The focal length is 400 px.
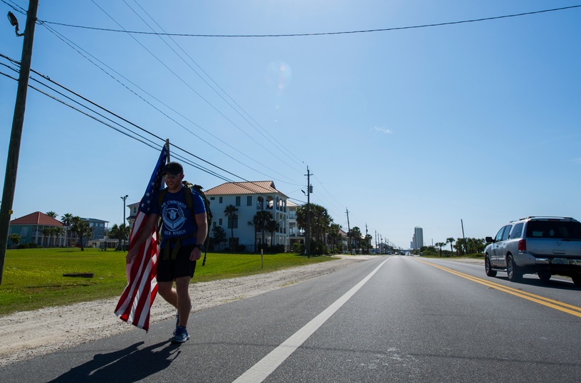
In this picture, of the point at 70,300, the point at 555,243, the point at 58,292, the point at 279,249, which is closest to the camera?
the point at 70,300

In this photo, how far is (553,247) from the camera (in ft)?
36.5

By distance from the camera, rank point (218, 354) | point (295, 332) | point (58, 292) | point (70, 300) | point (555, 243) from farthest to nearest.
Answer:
point (555, 243) > point (58, 292) > point (70, 300) > point (295, 332) > point (218, 354)

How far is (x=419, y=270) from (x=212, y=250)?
55.3 m

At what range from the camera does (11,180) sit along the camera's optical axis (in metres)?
11.8

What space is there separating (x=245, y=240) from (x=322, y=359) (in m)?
68.3

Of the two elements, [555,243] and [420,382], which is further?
[555,243]

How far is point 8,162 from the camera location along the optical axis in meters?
11.8

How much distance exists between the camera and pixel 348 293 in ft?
29.3

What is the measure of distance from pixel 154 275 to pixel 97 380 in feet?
5.70

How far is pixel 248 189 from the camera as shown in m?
64.2

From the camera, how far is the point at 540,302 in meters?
7.48

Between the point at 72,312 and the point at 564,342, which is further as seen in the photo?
the point at 72,312

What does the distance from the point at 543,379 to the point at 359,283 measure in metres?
8.92

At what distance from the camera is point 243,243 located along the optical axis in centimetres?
7087

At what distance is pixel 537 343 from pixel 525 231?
8552 millimetres

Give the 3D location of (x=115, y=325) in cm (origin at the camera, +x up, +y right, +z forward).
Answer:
(-181, -236, 535)

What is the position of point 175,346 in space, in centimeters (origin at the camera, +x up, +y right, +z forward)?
(-158, -117, 405)

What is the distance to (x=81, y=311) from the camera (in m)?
6.61

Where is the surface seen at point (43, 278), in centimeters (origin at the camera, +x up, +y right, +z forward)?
(-291, -824, 1318)

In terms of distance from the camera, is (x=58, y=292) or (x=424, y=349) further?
(x=58, y=292)

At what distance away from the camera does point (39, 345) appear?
4245 mm

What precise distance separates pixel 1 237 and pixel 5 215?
664 millimetres
